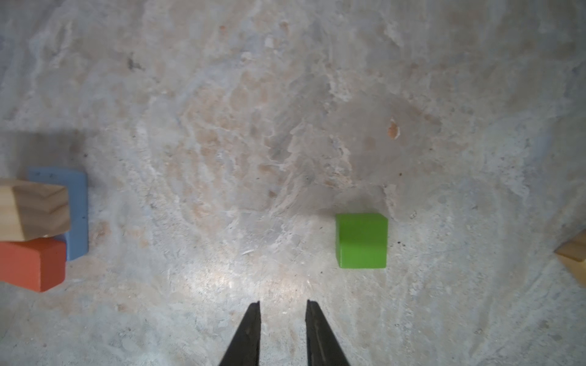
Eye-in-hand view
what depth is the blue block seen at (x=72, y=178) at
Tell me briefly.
Somewhere near 14.4 centimeters.

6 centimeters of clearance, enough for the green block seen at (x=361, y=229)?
yes

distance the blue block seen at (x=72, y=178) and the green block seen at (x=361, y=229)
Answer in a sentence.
They're about 19.9 centimeters apart.

